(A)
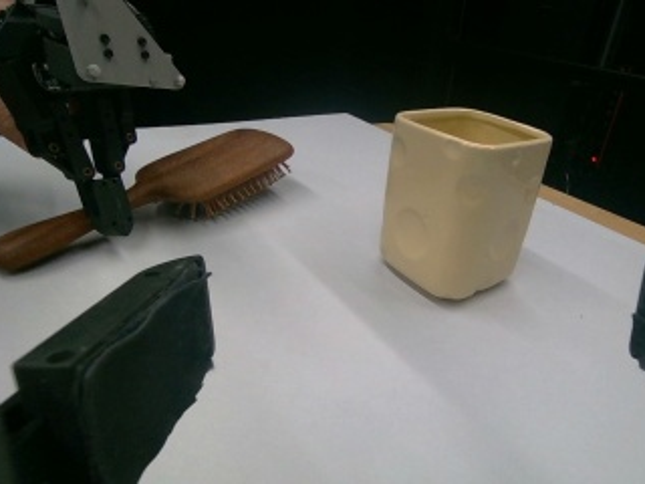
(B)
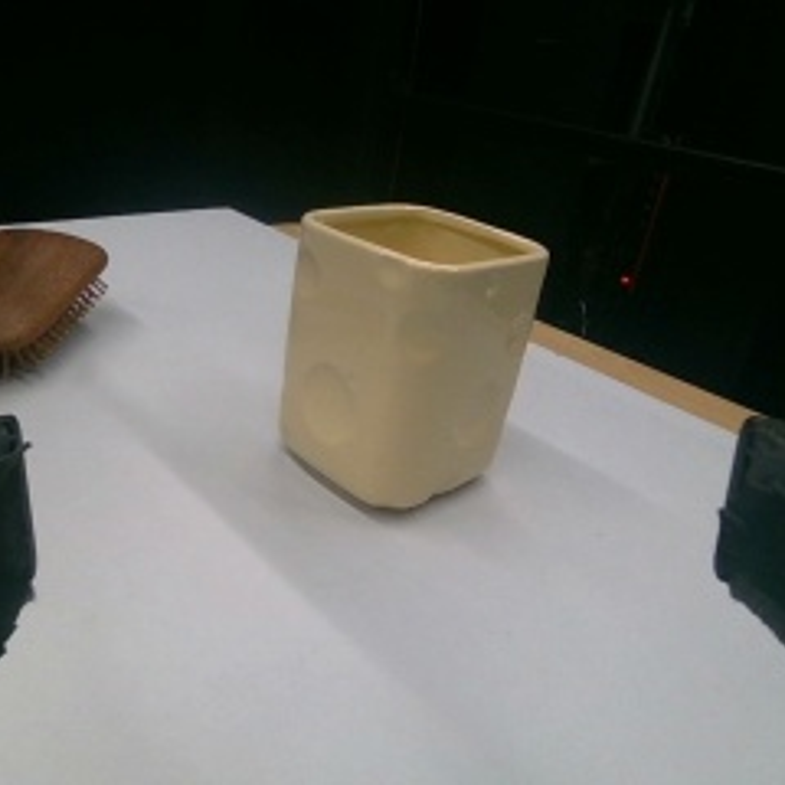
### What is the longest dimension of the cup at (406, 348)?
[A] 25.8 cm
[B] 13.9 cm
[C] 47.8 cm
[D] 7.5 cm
B

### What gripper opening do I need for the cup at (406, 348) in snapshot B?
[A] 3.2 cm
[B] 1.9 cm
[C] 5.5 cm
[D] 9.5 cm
D

